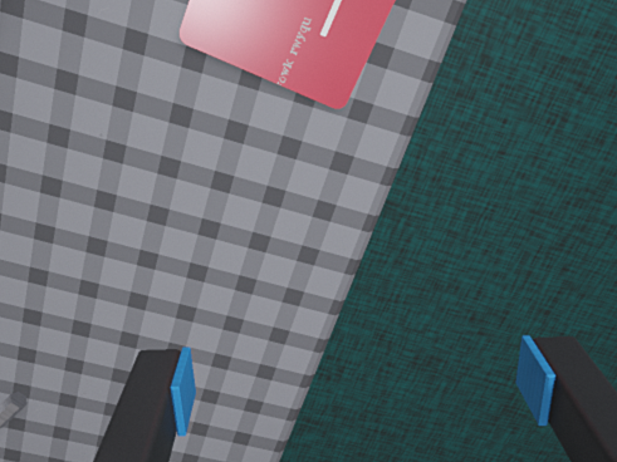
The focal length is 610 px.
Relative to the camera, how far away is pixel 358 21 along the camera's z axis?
17.9 cm

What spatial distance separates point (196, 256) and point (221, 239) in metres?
0.01

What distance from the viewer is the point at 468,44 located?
1.08 metres

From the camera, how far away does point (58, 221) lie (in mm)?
202

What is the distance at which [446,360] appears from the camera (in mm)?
1374

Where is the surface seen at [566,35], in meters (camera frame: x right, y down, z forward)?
(0.450, -0.341, 1.082)

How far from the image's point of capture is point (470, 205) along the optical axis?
1.21 meters

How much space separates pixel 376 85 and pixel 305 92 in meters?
0.02

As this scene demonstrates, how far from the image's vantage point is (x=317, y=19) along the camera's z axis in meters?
0.18

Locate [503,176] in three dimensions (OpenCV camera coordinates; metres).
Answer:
(0.377, -0.106, 1.189)

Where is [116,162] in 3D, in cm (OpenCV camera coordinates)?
(-6.2, -2.2, 19.5)

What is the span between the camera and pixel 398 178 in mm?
1182

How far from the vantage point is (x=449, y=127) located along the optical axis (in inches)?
45.00

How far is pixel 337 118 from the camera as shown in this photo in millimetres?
192
